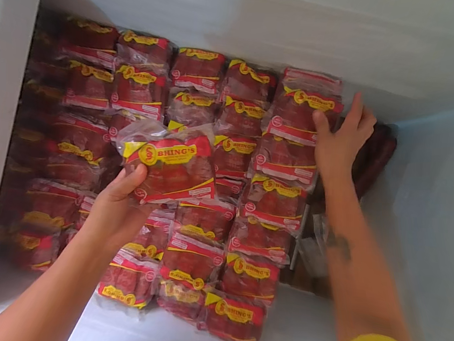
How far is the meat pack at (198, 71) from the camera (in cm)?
49.2
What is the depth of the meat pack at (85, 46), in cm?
49.7
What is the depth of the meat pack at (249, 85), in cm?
49.2
